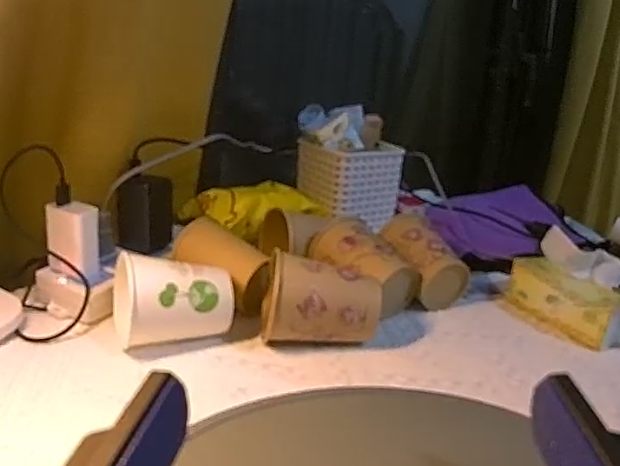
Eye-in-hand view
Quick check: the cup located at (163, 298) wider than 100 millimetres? No
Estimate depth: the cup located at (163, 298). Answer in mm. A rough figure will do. The cup located at (163, 298) lies at roughly 364 millimetres from the camera.
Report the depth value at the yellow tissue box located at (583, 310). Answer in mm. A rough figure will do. The depth of the yellow tissue box located at (583, 310) is 463 millimetres.
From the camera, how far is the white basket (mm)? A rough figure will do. From where the picture was taken, the white basket is about 610 millimetres away.
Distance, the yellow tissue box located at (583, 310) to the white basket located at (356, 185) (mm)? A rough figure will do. From the yellow tissue box located at (583, 310) to the white basket located at (356, 185) it is 288 millimetres.
